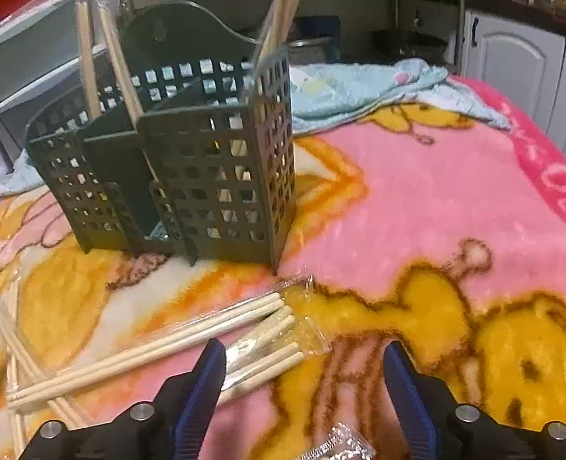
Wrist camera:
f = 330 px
**Is the point at (x=367, y=379) more remote from the camera than the green basket seen at (x=179, y=170)? (Y/N)**
N

**The pink blanket seen at (x=495, y=213) nearer to the lens than the point at (x=455, y=20)? (Y/N)**
Y

**Work out how far the point at (x=139, y=248) is from the camera's viewpoint. Use cm.**
The point at (x=139, y=248) sits about 22.7 centimeters away.

**How far away does the point at (x=290, y=429) sit from the point where this was shot? Use cm.**
The camera is 13.0 centimeters from the point at (x=290, y=429).

**Check which of the point at (x=222, y=122) and the point at (x=41, y=198) is farther from the camera.**
Probably the point at (x=41, y=198).

**Give the depth of the point at (x=35, y=314) relative to the camera. Use cm.**
19.9 centimeters.

**I'd like to know the distance between the point at (x=290, y=429) and the green basket seen at (x=179, y=170). Use cm.**
Straight line: 14.1 centimeters.

